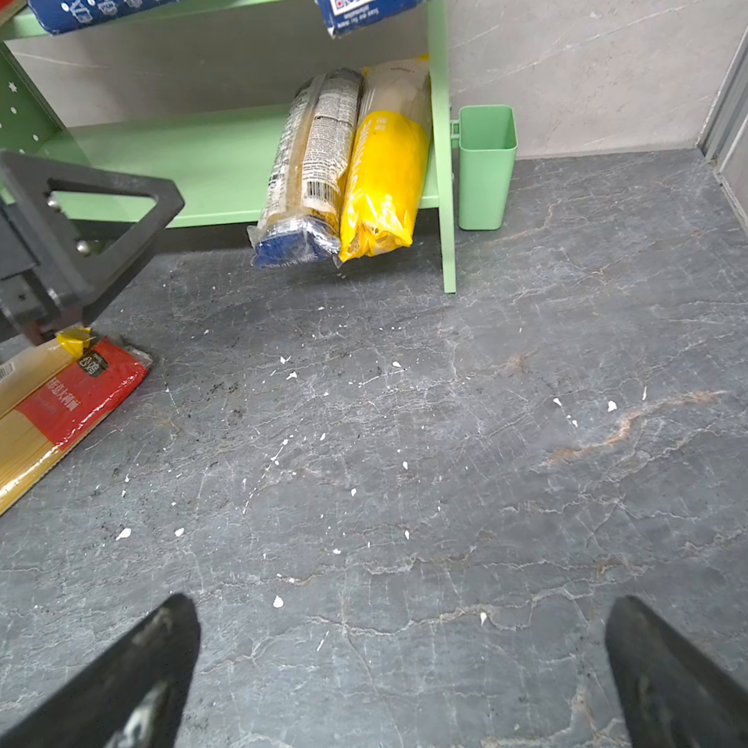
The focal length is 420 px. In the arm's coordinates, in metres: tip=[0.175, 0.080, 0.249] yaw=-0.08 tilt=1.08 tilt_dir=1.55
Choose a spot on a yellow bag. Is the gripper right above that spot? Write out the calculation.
Yellow bag: at (387, 175)
Where the gripper would land: (439, 662)
Gap right in the image ≈ -0.019 m
Gap up in the image ≈ 0.294 m
Image right, in the arm's axes = (cos(yaw), sin(yaw)) = (cos(-0.08), sin(-0.08)) = (0.997, -0.080)
Image up, in the arm's axes = (-sin(yaw), cos(yaw)) = (0.080, 0.997)
Move = gap right * image right + gap up * image up = -0.019 * (0.997, -0.080) + 0.294 * (0.080, 0.997) = (0.005, 0.295) m
New position = tip + move = (0.175, 0.080) + (0.005, 0.295) = (0.180, 0.375) m
Length of the move = sqrt(0.005^2 + 0.295^2) = 0.295 m
Lined up (within 0.02 m)? 0.295 >= 0.02, so no
